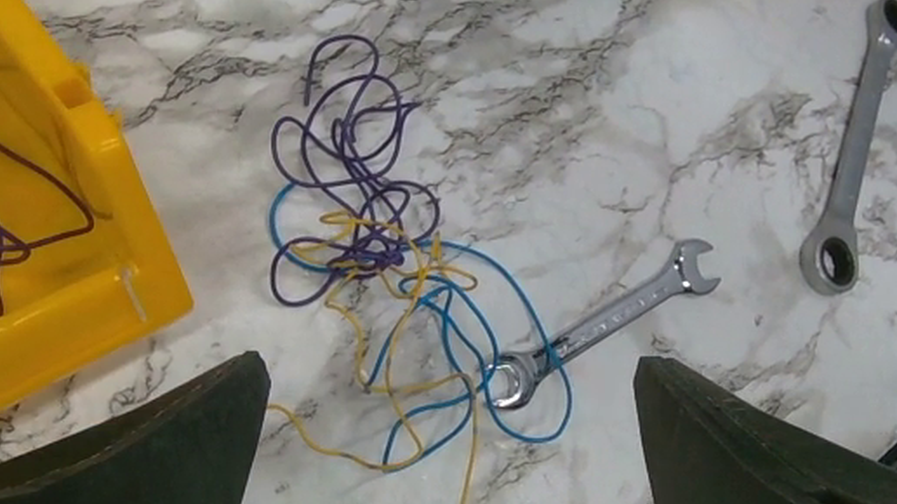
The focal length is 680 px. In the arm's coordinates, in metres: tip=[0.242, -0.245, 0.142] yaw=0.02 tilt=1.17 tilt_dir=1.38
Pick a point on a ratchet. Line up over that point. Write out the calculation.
Ratchet: at (849, 146)
Going straight down, the gripper lands at: (326, 412)
Error right in the picture ≈ 0.310 m
Error up in the picture ≈ 0.167 m
Picture right, in the arm's axes = (cos(yaw), sin(yaw)) = (cos(0.02), sin(0.02)) = (1.000, 0.020)
Picture up, in the arm's axes = (-sin(yaw), cos(yaw)) = (-0.020, 1.000)
Move = error right × picture right + error up × picture up = 0.310 × (1.000, 0.020) + 0.167 × (-0.020, 1.000) = (0.307, 0.173) m
New position = tip + move = (0.242, -0.245) + (0.307, 0.173) = (0.549, -0.072) m
Distance to move = √(0.307² + 0.173²) = 0.352 m
Lined up to begin with (within 0.02 m)? 0.352 ≥ 0.02, so no
